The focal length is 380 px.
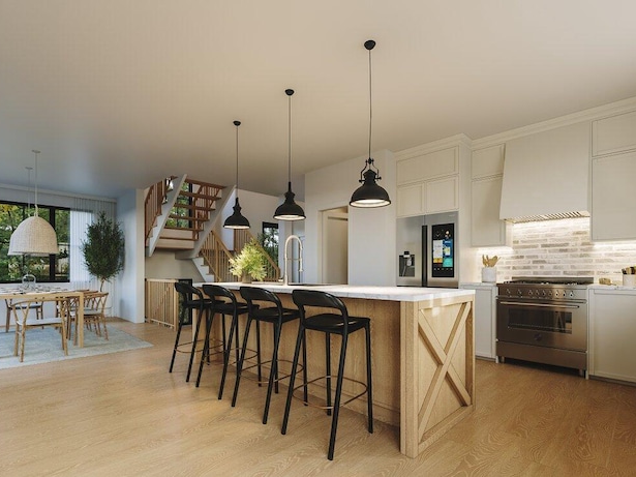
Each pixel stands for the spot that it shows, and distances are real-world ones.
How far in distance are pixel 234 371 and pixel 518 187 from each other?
379 cm

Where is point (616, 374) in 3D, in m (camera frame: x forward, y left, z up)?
(3.67, -2.85, -1.29)

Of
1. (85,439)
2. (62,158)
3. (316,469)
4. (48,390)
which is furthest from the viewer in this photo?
(62,158)

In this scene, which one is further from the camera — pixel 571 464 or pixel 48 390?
pixel 48 390

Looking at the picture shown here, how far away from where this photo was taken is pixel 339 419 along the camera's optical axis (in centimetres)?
280

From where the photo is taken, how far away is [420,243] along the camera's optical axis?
5.10 meters

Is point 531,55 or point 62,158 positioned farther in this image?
point 62,158

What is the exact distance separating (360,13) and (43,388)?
415cm

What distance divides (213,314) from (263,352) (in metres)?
0.64

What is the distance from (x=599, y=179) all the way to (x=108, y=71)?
4.77 meters

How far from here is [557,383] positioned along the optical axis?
369 centimetres

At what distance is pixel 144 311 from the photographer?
7824 millimetres

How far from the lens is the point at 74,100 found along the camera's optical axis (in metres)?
3.71

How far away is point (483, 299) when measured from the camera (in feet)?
14.9

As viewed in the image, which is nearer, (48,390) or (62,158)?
(48,390)

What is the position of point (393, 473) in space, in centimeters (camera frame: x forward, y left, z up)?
(209, -41, -128)

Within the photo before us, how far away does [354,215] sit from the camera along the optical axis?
567 centimetres

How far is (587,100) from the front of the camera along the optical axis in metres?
3.76

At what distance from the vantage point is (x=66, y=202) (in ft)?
26.7

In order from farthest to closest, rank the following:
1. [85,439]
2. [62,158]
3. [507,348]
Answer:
[62,158], [507,348], [85,439]

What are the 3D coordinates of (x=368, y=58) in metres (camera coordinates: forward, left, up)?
(3.00, -0.40, 1.41)

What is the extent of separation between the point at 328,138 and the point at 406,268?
2014 mm

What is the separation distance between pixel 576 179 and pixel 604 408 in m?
2.26
